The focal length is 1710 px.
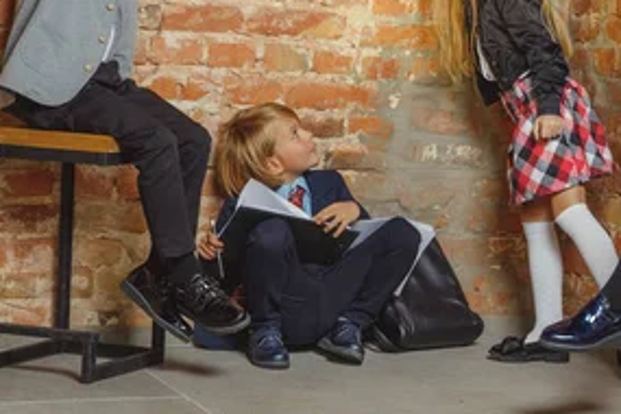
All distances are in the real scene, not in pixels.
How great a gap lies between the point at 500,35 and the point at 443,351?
3.20 ft

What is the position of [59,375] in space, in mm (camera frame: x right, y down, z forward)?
(-669, 451, 4688)

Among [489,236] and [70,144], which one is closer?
[70,144]

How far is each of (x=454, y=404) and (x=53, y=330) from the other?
3.62 ft

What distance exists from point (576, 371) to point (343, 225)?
80 cm

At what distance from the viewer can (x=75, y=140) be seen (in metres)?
4.47

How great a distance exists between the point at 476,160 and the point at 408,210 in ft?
0.90

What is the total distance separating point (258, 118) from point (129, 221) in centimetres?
49

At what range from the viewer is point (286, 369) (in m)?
4.86

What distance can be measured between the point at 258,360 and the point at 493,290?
0.99 meters

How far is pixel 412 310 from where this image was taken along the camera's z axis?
5106 mm

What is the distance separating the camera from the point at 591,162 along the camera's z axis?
4.89 metres

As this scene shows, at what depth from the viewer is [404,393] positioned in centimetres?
459

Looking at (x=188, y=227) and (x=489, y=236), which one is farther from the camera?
(x=489, y=236)

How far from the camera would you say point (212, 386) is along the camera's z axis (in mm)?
4609

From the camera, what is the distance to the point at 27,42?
15.0 ft

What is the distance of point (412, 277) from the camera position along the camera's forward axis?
517cm

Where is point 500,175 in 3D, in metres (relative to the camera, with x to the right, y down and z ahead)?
(0.61, -0.10, 5.47)

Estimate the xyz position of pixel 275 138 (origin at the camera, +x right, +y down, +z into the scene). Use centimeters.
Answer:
(-10, -20, 503)

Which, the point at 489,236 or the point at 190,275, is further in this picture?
the point at 489,236

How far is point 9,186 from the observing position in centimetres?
501
